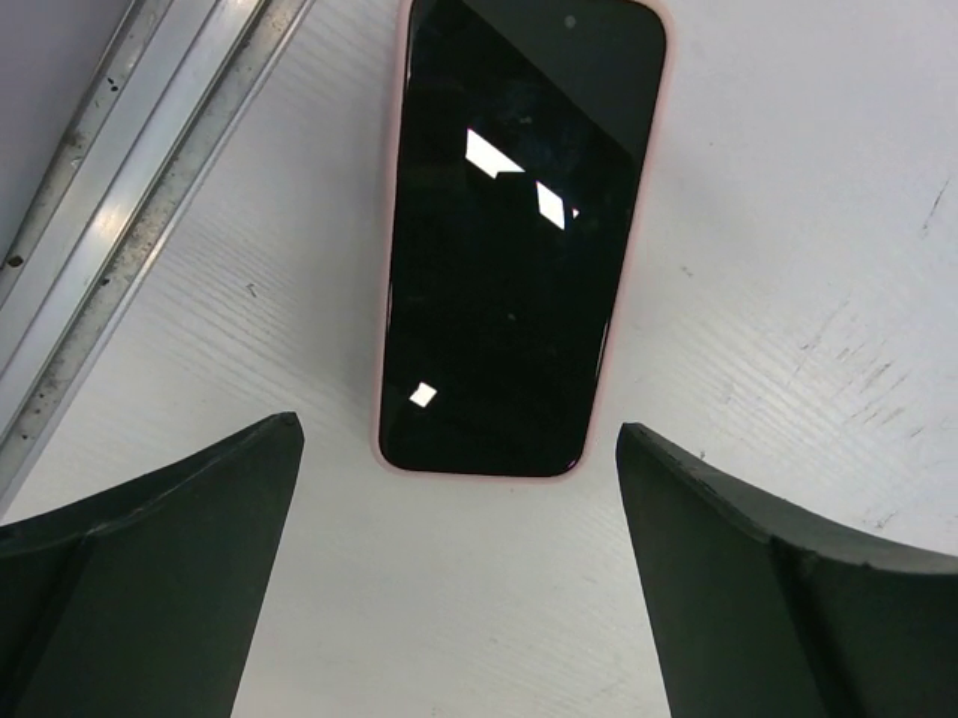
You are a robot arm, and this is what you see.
what's the forward distance to the pink case seen at x=394, y=120 from the fingertips along the tool axis
Answer: 3.1 in
what's the forward distance to the phone seen at x=527, y=97 from the fingertips along the tool axis
Answer: 3.2 in
In which direction and by how much should the end effector translate sideways to align with the pink case seen at x=394, y=120?
Answer: 0.8 in to the left
Would you say the phone seen at x=527, y=97 is left or right of the gripper?
Answer: right
